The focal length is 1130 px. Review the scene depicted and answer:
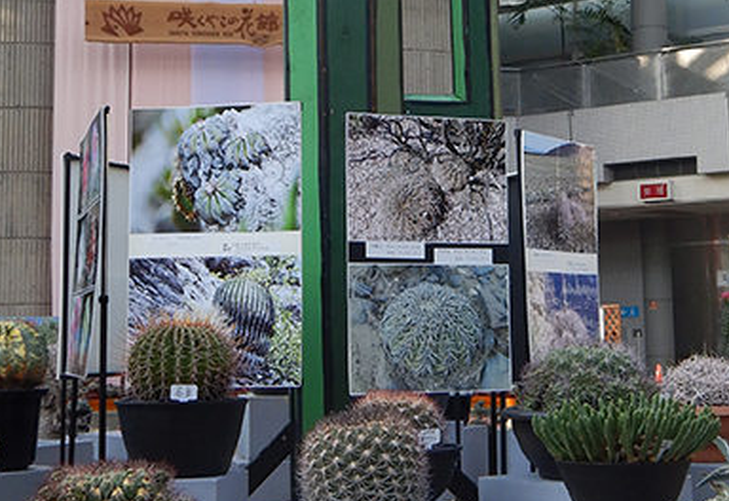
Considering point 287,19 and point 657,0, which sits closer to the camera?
point 287,19

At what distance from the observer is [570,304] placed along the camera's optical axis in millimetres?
5811

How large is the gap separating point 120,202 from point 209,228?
619mm

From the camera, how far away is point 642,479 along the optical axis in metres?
3.29

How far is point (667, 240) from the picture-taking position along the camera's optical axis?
18.1m

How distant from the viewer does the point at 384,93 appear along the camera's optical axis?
544 cm

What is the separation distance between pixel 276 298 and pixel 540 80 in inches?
481

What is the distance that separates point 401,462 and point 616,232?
1554 cm

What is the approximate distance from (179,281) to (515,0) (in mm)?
16574

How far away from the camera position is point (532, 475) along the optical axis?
14.7 feet

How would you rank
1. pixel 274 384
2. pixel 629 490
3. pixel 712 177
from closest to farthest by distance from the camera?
pixel 629 490
pixel 274 384
pixel 712 177

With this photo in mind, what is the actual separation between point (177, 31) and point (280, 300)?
956 cm

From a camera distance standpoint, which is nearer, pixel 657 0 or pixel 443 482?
pixel 443 482

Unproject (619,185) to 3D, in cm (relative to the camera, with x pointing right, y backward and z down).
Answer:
(365, -1612, -93)

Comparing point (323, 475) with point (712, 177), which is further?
point (712, 177)

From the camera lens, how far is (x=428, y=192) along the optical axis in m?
5.13

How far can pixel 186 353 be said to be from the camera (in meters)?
4.50

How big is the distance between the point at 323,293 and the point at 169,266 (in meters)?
0.70

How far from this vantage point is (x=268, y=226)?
5142 millimetres

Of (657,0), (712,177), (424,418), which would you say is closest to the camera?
(424,418)

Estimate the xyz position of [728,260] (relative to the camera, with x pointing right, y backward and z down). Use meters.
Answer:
(5.74, -17.64, 0.16)

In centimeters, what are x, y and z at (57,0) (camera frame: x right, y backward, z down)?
(-371, -1417, -301)

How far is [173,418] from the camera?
14.4ft
